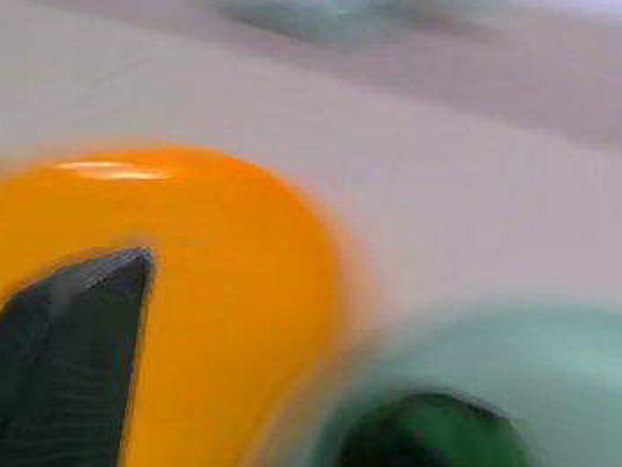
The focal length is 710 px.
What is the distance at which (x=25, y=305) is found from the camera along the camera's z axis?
0.243ft

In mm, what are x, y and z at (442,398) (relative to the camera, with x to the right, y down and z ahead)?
(38, 48, 205)

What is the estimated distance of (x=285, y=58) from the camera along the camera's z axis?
475 millimetres

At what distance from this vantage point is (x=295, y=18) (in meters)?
0.509

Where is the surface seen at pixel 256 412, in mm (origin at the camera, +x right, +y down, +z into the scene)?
(-18, 59, 235)

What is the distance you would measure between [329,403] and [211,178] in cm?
14.2

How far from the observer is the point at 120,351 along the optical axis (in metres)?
0.088

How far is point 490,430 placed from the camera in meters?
0.200

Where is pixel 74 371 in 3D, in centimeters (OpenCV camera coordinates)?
(-2.4, 1.4, 7.3)

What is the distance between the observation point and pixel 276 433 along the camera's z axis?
22.5 centimetres

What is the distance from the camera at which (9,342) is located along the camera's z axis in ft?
0.224

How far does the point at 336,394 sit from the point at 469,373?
0.163 ft

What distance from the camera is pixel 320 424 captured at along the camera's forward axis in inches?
8.94

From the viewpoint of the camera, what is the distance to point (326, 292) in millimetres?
281
